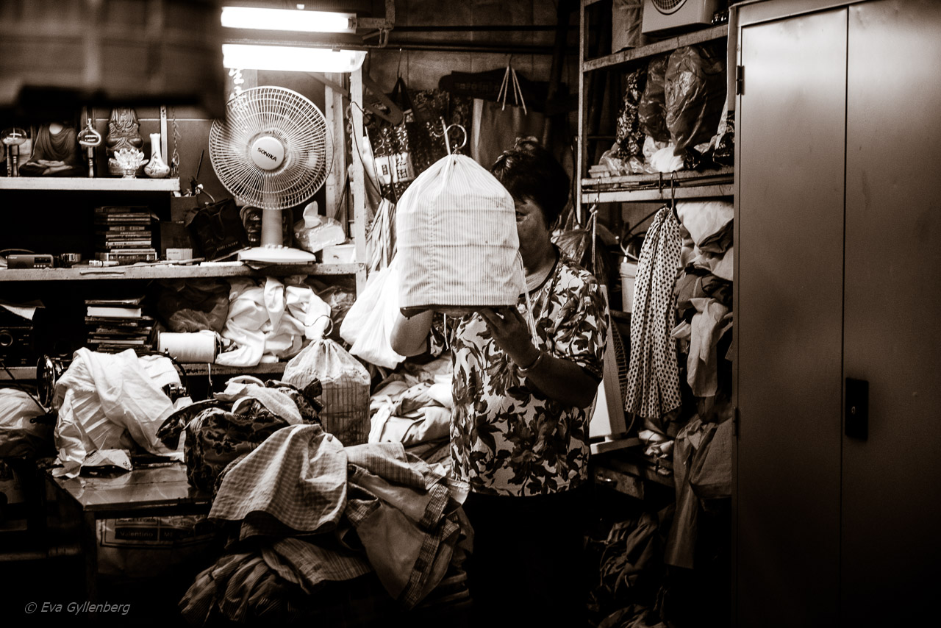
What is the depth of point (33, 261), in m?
4.141
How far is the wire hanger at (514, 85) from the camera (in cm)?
511.7
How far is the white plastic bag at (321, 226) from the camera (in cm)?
457.8
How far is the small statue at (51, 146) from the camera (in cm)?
421.9
